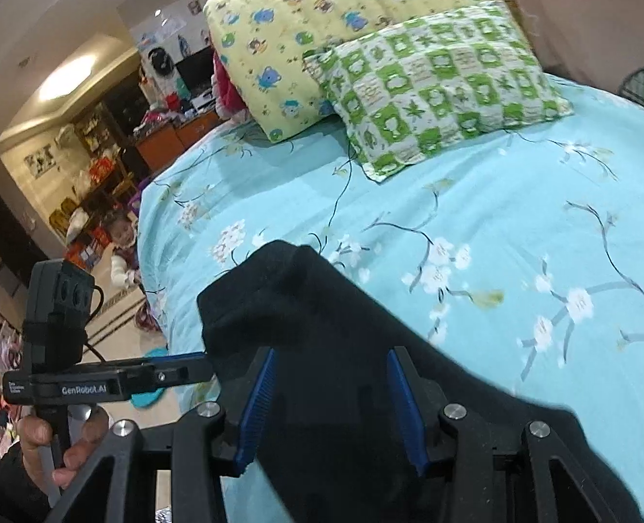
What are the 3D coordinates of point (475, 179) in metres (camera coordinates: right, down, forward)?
(0.164, -0.090, 0.281)

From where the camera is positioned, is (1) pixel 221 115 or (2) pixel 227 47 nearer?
(2) pixel 227 47

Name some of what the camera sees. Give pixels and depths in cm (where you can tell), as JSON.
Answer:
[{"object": "pants", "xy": [333, 307], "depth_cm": 20.4}, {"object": "green checked pillow", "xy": [436, 85], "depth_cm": 31.3}, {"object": "yellow cartoon pillow", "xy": [333, 22], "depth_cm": 34.3}, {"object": "small child", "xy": [123, 245]}]

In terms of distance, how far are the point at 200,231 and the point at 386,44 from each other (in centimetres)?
37.6

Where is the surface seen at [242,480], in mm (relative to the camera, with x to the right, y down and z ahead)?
(-60, 158, 169)

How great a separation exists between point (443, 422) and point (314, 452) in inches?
4.73

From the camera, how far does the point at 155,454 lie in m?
0.059

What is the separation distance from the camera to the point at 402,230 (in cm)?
27.2

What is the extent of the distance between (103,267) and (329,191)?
139.73 inches

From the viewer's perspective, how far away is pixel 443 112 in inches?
12.63

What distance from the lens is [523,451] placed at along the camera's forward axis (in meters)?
0.054

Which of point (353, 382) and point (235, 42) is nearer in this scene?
point (353, 382)

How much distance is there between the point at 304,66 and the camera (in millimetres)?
370

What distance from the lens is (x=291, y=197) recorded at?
1.256ft

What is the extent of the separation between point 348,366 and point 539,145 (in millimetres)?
342

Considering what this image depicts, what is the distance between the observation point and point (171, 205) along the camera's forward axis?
441mm

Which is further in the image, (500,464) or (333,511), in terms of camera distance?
(333,511)

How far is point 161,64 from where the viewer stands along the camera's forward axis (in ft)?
6.154
